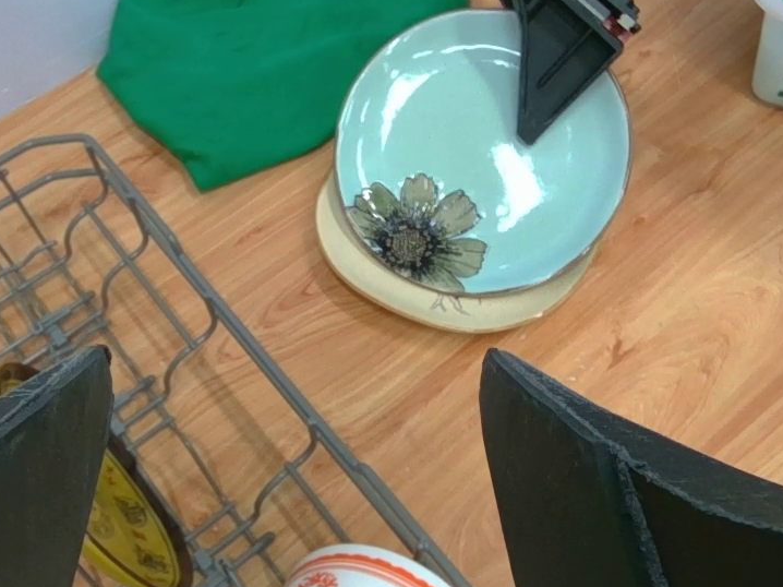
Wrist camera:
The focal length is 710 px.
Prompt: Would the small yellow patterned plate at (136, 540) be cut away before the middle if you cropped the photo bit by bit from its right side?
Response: No.

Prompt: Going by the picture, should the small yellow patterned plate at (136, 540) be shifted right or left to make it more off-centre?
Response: Left.

